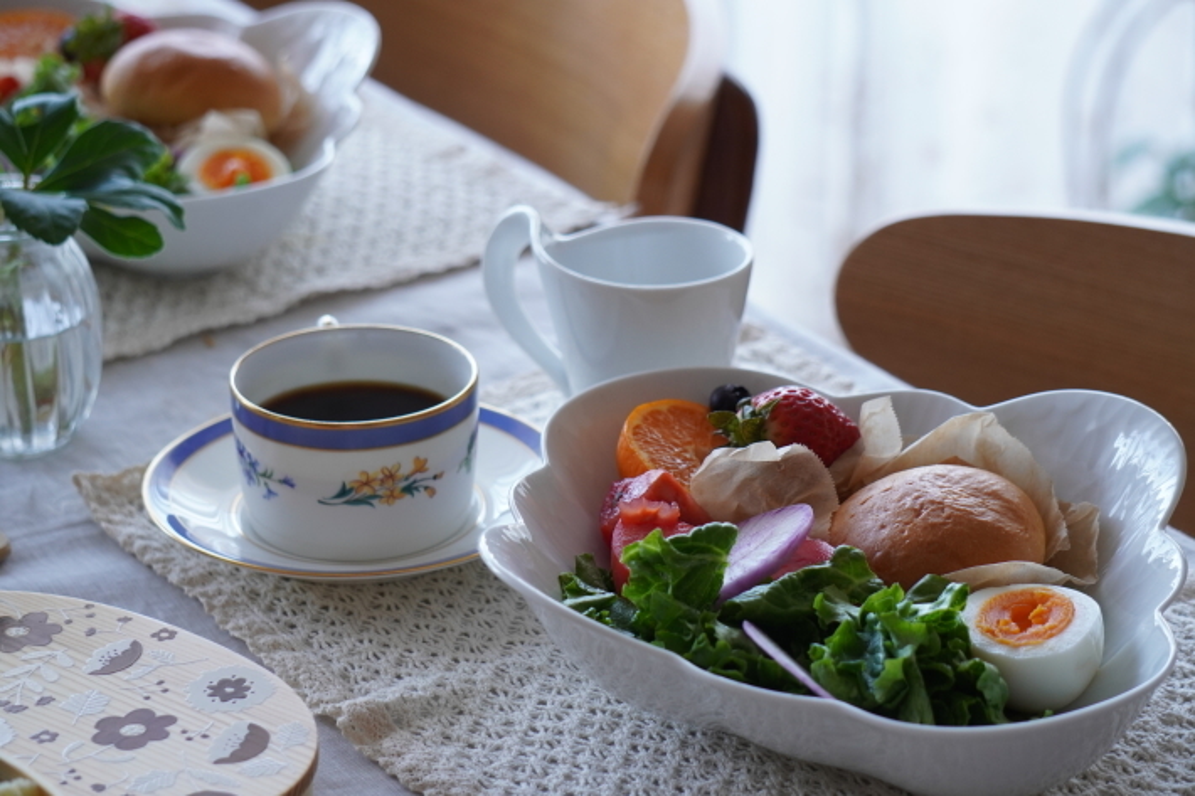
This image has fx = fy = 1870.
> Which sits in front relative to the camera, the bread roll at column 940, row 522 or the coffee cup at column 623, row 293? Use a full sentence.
Looking at the bread roll at column 940, row 522 and the coffee cup at column 623, row 293, what sits nearer the lens is the bread roll.
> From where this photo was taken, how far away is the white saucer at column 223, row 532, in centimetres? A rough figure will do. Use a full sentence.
The distance between the lens and the white saucer at column 223, row 532 is 68 centimetres.
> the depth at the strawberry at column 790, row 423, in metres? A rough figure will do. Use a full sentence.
The strawberry at column 790, row 423 has a depth from the camera of 0.64 metres.
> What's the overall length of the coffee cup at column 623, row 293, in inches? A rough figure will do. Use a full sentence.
The true length of the coffee cup at column 623, row 293, not its pixel size, is 4 inches.
